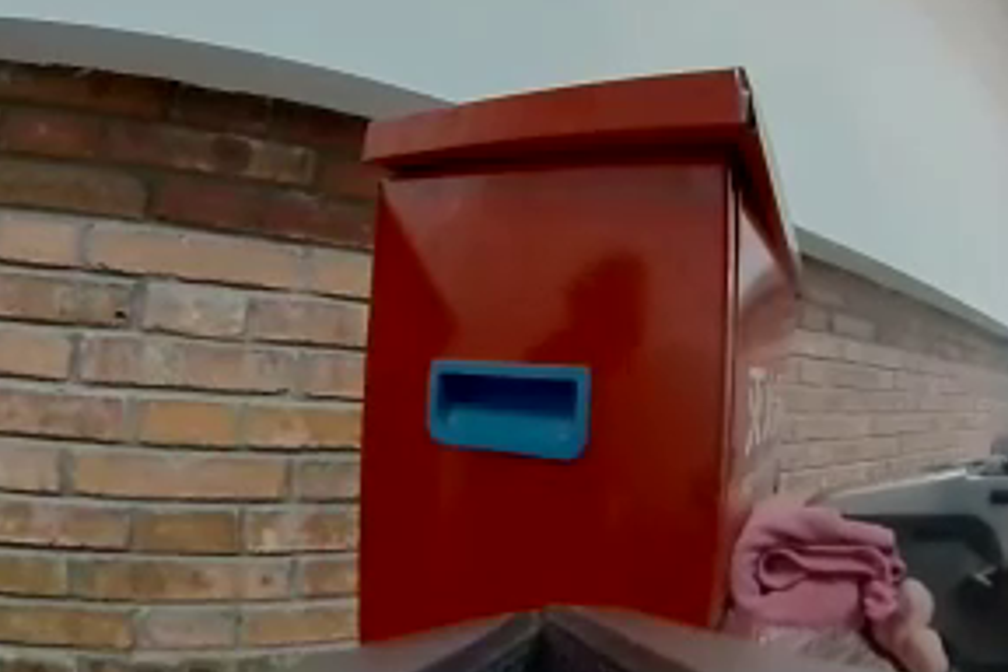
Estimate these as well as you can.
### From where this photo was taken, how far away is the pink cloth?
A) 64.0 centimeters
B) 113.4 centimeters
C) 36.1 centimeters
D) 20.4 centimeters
D) 20.4 centimeters

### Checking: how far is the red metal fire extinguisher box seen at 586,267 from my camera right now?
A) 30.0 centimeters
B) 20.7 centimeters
B) 20.7 centimeters

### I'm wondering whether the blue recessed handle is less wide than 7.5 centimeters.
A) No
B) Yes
B) Yes

